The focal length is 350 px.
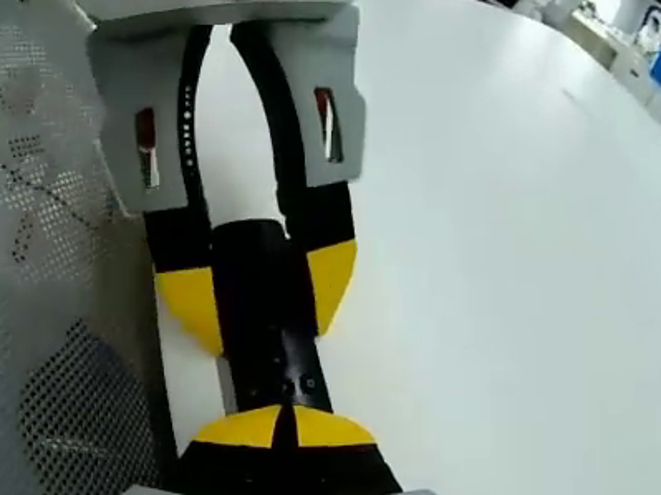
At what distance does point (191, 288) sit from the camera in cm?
12.1

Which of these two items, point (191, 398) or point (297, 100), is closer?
point (297, 100)

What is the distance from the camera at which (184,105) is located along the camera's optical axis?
0.102 meters

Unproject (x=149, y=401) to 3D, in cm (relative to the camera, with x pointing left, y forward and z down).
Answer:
(8.3, 14.0, 7.5)

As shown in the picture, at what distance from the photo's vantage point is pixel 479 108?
1.029 ft

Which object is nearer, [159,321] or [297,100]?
[297,100]

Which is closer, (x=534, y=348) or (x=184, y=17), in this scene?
(x=184, y=17)

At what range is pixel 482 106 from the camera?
0.317 meters

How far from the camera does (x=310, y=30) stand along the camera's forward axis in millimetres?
101

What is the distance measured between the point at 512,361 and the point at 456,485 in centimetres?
7.4

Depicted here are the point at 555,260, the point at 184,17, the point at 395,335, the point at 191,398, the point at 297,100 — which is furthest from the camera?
the point at 555,260

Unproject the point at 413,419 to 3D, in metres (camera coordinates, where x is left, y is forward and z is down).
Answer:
(-0.040, 0.146, 0.079)

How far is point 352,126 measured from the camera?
0.398 ft

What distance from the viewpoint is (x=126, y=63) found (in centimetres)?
8.4

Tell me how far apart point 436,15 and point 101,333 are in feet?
2.106

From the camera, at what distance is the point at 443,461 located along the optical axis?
0.448 feet

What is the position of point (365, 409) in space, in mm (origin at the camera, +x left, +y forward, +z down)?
(-17, 145, 72)

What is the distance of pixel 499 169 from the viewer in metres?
0.261

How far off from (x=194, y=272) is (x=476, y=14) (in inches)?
30.76

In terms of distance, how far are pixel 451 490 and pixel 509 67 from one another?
513 mm

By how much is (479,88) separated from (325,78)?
311 millimetres

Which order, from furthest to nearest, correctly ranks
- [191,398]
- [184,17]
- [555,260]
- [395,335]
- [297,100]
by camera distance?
1. [555,260]
2. [395,335]
3. [191,398]
4. [297,100]
5. [184,17]

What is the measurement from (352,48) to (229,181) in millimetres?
120
